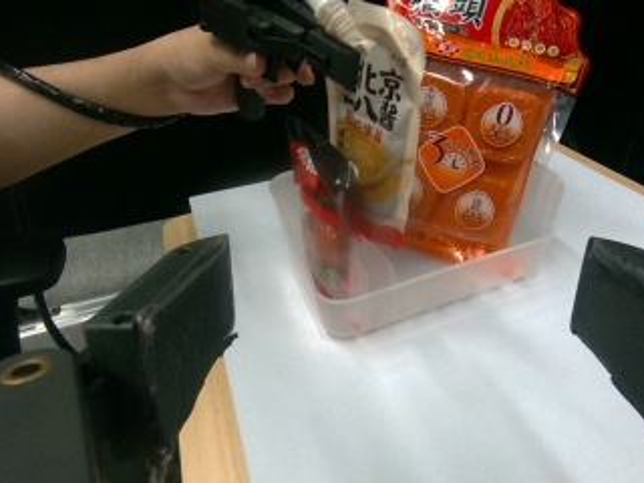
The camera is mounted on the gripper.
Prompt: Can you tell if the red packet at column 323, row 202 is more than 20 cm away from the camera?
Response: Yes

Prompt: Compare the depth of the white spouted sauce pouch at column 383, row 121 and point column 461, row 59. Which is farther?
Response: Point column 461, row 59

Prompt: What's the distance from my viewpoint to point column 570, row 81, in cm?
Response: 36.0 cm

